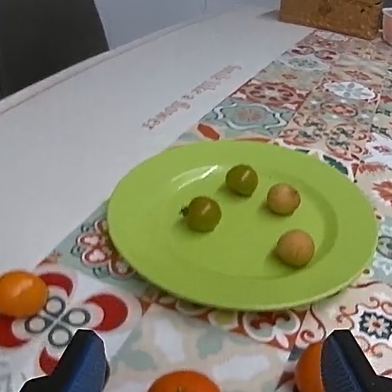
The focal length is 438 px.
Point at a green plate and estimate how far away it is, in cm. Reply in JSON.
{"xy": [320, 260], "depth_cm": 31.7}
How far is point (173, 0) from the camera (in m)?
1.72
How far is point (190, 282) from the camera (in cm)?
29.1
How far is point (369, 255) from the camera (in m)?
0.31
